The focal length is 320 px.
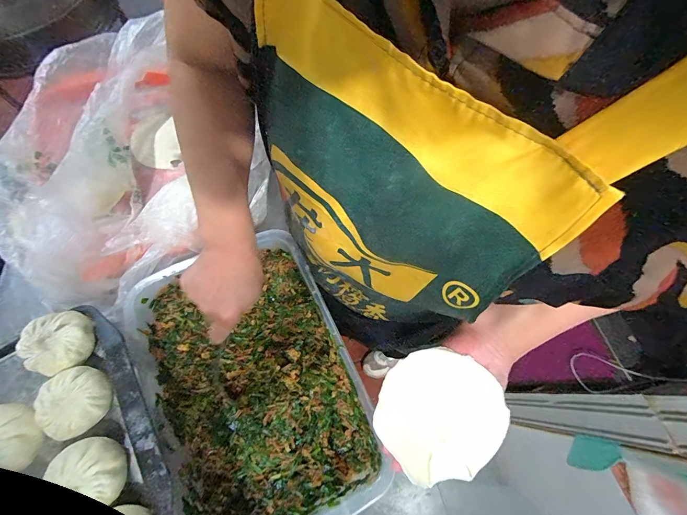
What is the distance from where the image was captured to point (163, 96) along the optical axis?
0.652 metres

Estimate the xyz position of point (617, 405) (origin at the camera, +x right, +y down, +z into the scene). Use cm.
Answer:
(44.7, 24.2, 52.3)

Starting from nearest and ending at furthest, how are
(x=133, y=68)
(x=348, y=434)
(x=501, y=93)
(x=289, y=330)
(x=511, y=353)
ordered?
(x=501, y=93), (x=511, y=353), (x=348, y=434), (x=289, y=330), (x=133, y=68)

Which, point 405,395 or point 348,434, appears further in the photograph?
point 348,434

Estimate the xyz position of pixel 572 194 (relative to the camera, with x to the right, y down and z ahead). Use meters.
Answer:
(0.108, -0.030, 0.152)

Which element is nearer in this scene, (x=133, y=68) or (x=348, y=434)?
(x=348, y=434)

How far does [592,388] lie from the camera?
57.1 cm

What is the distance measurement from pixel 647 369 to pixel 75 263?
85.4 centimetres

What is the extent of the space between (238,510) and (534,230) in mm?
445

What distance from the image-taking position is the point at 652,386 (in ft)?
1.541

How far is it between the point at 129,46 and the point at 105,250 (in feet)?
1.359

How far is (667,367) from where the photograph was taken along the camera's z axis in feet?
1.543

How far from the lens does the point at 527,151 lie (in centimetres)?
15.4

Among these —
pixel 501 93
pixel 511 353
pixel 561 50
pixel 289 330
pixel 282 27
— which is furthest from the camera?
pixel 289 330

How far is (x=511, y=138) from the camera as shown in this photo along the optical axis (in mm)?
155

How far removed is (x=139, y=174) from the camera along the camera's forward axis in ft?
1.849

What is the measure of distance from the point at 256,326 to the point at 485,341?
0.308m

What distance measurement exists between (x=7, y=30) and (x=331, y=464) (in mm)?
1801

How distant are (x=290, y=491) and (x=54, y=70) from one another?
0.788 meters

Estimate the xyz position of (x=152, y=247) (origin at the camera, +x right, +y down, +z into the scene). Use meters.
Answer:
(-0.271, -0.015, 0.457)

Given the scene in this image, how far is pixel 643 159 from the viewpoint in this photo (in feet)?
0.423

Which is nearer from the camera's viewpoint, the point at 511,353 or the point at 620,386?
the point at 511,353

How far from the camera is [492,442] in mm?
309
